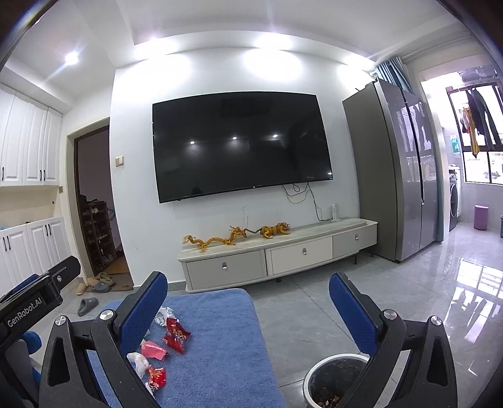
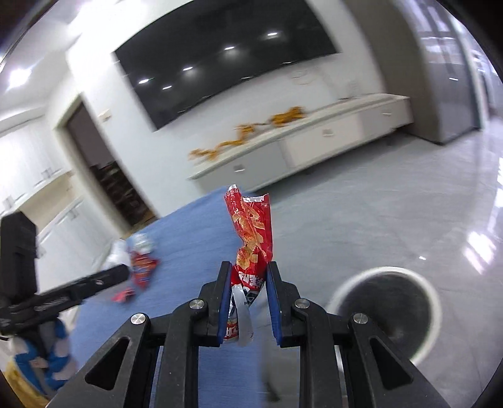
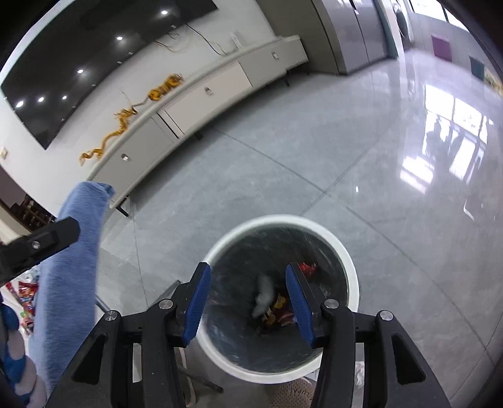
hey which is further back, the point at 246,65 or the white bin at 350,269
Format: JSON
{"estimate": "point at 246,65"}
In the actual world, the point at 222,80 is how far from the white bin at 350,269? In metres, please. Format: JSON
{"estimate_m": 1.24}
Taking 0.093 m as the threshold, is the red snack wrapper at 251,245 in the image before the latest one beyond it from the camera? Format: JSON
{"estimate": true}
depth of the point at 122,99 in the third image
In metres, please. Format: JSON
{"estimate_m": 0.92}
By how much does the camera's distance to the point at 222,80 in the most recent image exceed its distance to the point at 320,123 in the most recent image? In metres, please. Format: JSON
{"estimate_m": 0.15}
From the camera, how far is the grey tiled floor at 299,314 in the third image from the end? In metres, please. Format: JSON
{"estimate_m": 1.13}
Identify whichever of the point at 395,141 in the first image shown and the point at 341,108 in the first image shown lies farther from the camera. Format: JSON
{"estimate": "point at 341,108 in the first image shown"}
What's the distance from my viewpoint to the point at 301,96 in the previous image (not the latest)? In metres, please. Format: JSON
{"estimate_m": 1.23}
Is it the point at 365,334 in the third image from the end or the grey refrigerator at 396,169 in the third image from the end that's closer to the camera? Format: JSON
{"estimate": "point at 365,334 in the third image from the end"}
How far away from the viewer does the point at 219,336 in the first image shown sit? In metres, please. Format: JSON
{"estimate_m": 0.44}
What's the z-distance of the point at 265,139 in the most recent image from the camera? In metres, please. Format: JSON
{"estimate_m": 0.92}
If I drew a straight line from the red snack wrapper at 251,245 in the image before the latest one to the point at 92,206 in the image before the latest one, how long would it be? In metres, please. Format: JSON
{"estimate_m": 2.86}
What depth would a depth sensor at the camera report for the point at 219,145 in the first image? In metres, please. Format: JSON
{"estimate_m": 1.49}
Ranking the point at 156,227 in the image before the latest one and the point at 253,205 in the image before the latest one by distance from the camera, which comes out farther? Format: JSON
{"estimate": "point at 156,227 in the image before the latest one"}
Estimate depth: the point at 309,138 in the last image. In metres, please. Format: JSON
{"estimate_m": 0.80}
